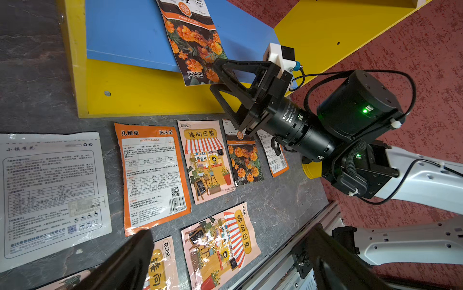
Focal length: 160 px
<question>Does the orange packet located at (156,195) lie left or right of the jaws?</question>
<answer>left</answer>
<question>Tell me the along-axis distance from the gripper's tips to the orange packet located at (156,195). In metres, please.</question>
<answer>0.154 m</answer>
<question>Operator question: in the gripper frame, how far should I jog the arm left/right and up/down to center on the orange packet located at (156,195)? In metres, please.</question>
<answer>left by 0.128 m, down by 0.117 m</answer>
